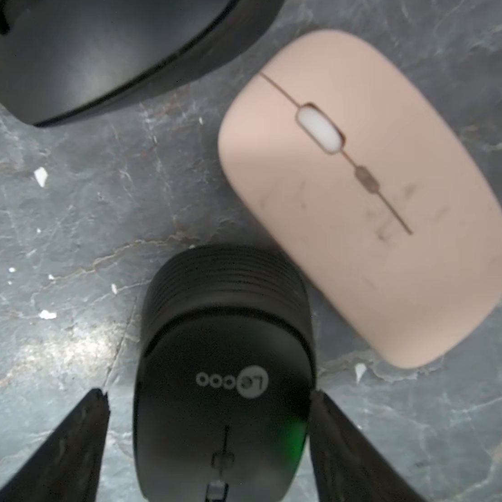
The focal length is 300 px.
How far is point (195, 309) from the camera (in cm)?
8.6
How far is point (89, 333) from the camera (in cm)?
11.5
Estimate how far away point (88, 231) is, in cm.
10.9
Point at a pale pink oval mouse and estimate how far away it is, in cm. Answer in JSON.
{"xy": [351, 171], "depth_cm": 8.5}
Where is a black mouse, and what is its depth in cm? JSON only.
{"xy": [83, 35], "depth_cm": 7.7}
